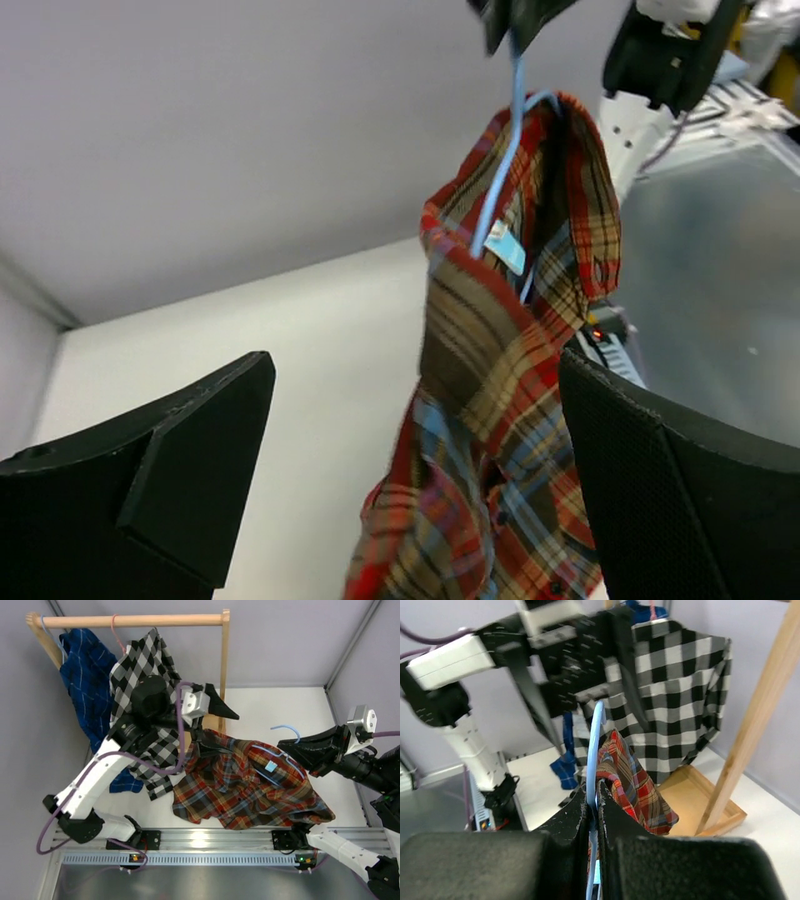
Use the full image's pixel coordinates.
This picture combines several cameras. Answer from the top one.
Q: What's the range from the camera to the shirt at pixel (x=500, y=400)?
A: 0.185 metres.
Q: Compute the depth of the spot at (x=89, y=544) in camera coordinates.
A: 0.068 metres.
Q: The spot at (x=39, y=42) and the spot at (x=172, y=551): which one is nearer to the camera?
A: The spot at (x=172, y=551).
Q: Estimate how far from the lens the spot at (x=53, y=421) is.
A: 0.721 metres.
